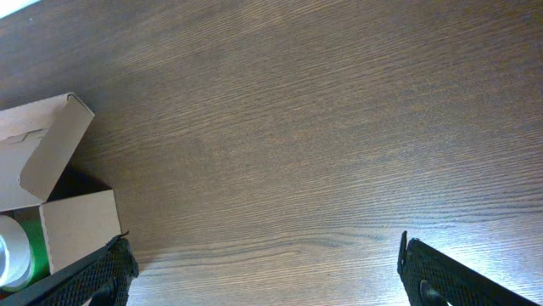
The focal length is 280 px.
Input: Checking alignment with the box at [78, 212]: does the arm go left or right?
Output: Left.
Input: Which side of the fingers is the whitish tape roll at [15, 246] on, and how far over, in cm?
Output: 31.7 centimetres left.
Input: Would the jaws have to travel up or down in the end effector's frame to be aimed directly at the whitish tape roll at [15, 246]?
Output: Down.
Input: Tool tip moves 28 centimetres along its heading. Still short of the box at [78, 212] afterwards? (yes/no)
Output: No.
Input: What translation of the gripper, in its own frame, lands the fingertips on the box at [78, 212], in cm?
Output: 22.7 centimetres left, 12.8 centimetres down, 19.1 centimetres forward.
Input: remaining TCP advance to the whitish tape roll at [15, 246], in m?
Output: Approximately 0.186 metres.
